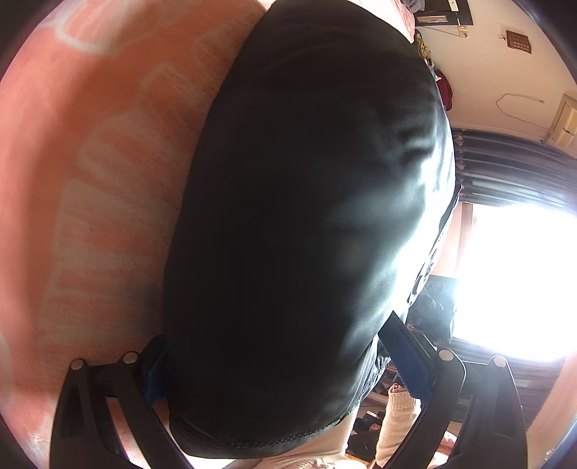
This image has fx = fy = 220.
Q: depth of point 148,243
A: ~6.6 centimeters.
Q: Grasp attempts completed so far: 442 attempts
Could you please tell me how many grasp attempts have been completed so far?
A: So far, 442 grasp attempts have been completed.
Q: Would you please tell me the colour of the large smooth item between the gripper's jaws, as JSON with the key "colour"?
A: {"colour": "black"}
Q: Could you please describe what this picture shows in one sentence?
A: A gripper with two jaws is positioned around a large, smooth dark item lying on patterned bedding, in a room with a bright window and curtains.
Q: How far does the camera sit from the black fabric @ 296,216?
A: ~6.5 centimeters.
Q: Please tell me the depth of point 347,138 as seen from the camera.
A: ~6.5 centimeters.
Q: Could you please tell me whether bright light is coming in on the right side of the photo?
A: Yes, bright light is coming in on the right side.
